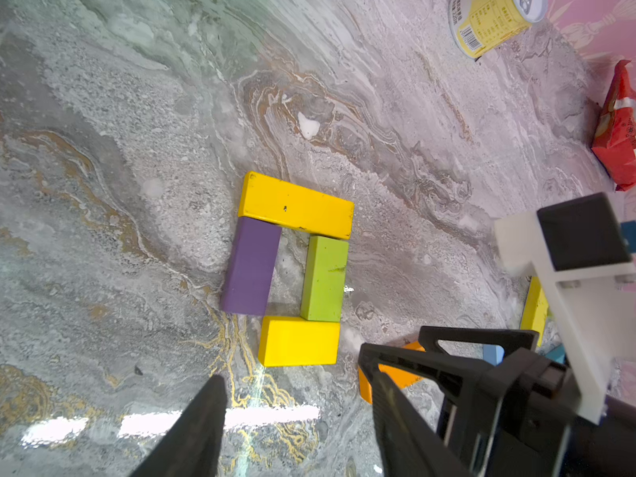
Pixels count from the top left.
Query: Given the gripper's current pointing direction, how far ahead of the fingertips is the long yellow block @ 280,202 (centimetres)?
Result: roughly 11.8 cm
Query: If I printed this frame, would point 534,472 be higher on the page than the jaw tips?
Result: no
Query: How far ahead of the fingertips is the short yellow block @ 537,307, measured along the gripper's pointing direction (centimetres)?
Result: roughly 21.2 cm
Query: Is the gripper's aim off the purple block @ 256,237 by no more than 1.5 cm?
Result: no
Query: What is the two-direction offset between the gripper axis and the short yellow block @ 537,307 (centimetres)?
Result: 31.5 cm right, then 15.2 cm down
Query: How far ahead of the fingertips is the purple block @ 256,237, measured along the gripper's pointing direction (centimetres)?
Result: roughly 10.1 cm
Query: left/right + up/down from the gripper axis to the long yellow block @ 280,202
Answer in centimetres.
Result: 1.4 cm left, then 2.0 cm up
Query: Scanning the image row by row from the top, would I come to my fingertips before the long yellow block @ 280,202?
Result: no
